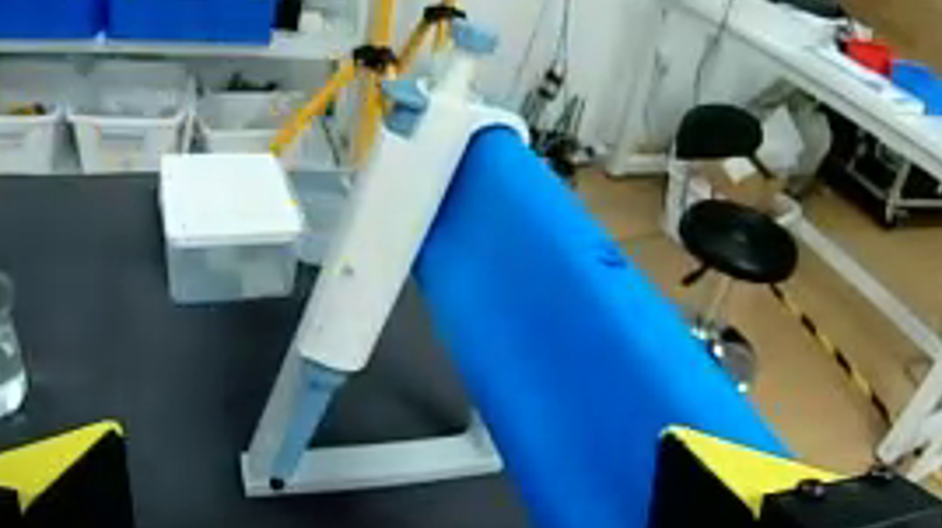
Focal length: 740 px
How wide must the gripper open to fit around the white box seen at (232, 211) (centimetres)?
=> roughly 10.6 centimetres
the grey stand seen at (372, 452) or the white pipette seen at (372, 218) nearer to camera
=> the white pipette
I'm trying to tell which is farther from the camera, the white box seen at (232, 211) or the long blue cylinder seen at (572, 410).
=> the white box
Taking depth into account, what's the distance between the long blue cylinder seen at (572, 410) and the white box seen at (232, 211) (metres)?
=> roughly 0.419 metres
